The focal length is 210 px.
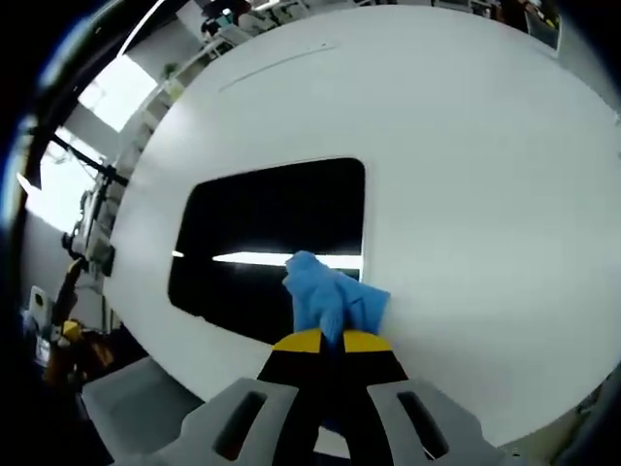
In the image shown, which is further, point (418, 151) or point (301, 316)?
point (418, 151)

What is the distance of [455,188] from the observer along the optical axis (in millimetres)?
133

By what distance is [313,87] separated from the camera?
227 millimetres

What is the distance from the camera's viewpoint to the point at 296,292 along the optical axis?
0.118 metres

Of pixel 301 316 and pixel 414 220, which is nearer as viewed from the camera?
pixel 301 316

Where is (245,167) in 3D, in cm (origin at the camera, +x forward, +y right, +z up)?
(21.2, -8.8, 8.0)

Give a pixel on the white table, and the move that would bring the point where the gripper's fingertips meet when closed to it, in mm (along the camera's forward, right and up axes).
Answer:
(466, 146), offset (11, 118, 138)

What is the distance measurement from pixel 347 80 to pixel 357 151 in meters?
0.140

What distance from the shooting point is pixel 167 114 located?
554mm

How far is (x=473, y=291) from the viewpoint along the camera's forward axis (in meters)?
0.110

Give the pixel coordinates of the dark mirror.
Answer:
(272, 248)

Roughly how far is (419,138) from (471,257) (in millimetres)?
112

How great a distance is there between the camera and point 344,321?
0.105 m

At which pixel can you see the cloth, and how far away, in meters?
[330, 296], 0.109 meters

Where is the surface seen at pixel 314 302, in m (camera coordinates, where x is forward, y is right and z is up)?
(0.111, -0.005, -0.036)

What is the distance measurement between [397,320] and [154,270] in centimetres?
32.1

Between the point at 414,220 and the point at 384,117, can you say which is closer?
the point at 414,220

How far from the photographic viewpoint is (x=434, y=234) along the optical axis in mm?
130

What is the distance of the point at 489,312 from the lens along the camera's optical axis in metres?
0.100

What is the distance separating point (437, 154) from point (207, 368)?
0.300 meters
